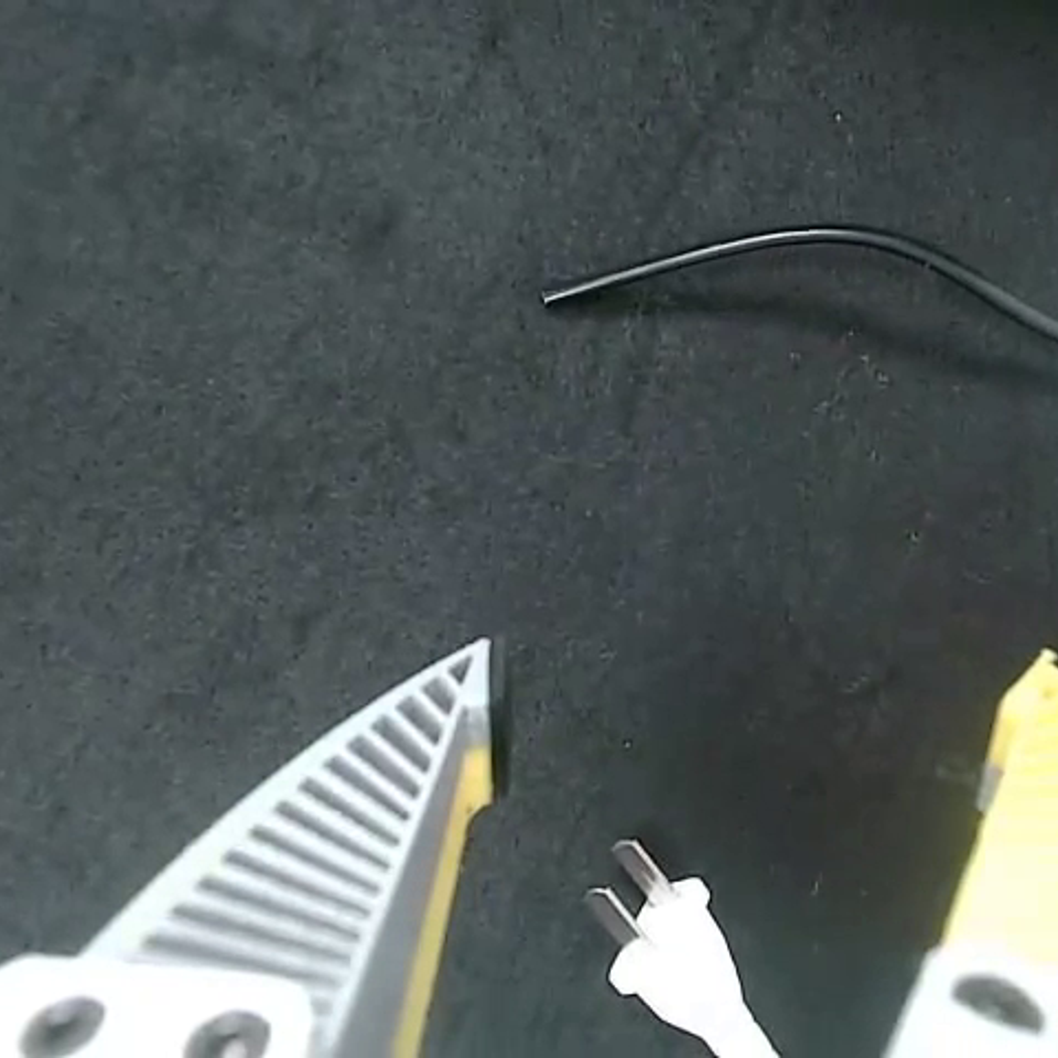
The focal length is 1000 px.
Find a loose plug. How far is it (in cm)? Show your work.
Position in the image: (673, 951)
Edge pixels: (610, 986), (724, 938)
Size in the image = sqrt((724 - 610)^2 + (986 - 938)^2) = 124 px
Real size: about 2.4 cm
Distance from the camera = focal length * real size / size in the image = 1000 * 2.4 / 124 = 19.4 cm
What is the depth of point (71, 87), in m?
0.214
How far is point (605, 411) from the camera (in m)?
0.212
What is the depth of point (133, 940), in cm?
8.2
